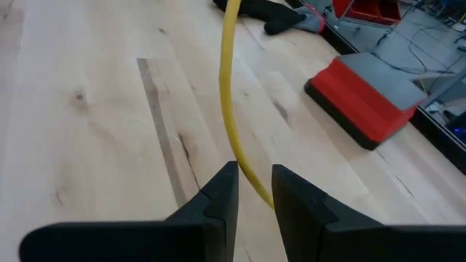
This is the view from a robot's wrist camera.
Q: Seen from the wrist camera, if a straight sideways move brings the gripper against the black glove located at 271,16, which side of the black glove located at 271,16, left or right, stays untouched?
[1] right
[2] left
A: 1
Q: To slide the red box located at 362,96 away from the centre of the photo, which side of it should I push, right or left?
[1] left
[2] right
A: 1
